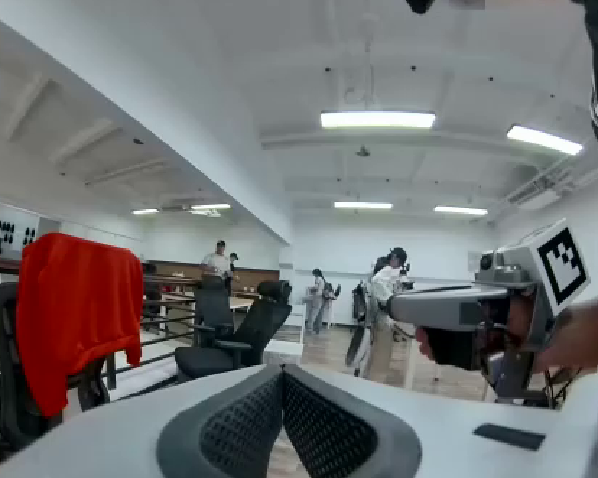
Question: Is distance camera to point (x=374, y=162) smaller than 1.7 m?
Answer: no

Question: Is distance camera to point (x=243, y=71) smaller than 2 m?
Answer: no

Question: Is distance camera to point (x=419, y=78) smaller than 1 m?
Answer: no

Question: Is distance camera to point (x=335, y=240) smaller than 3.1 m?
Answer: no

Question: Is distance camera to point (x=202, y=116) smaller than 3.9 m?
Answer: yes

